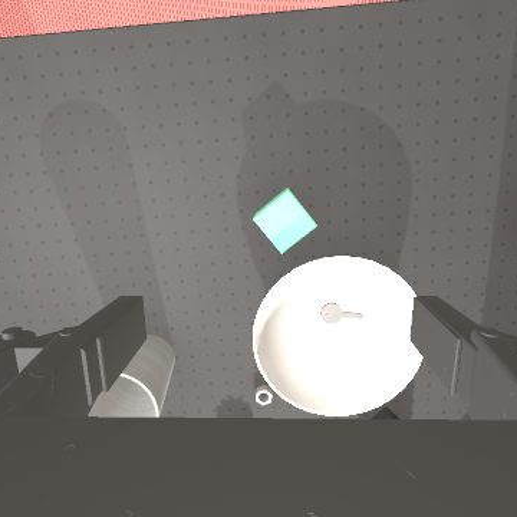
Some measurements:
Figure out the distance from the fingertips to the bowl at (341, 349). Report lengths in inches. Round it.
About 13 in
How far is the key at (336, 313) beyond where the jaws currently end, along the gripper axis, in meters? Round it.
About 0.27 m
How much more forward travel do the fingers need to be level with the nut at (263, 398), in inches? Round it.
About 11 in
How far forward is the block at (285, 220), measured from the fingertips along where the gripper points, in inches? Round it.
About 9 in
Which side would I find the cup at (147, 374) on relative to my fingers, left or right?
Left
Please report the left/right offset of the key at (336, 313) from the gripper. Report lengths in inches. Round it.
Right: 3 in
